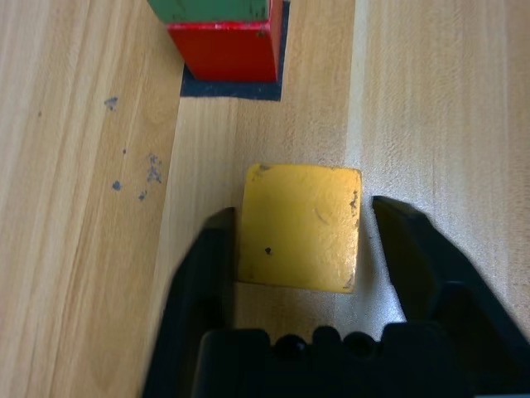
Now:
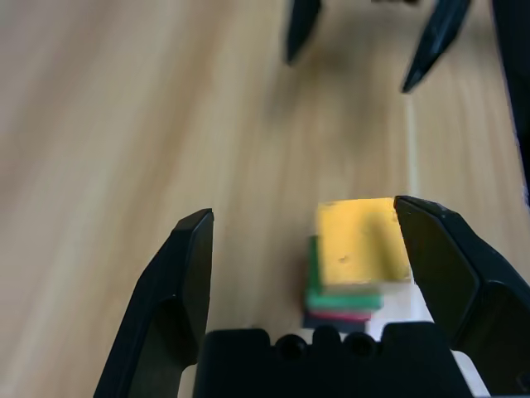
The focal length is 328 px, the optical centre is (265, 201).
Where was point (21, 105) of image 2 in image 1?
out of view
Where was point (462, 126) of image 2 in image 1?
out of view
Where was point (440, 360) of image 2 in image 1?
on the gripper
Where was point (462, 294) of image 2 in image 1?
on the gripper
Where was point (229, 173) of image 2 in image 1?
out of view
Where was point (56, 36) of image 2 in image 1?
out of view
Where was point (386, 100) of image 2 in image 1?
out of view
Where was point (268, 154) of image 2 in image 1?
out of view
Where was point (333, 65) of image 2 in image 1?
out of view
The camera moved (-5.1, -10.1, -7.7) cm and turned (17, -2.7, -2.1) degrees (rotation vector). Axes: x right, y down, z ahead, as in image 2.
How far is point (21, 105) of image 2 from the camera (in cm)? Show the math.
In image 1: out of view, so can't triangulate
Estimated depth ≈ 36.6 cm
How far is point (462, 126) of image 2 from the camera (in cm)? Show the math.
In image 1: out of view, so can't triangulate
Estimated depth ≈ 30.4 cm
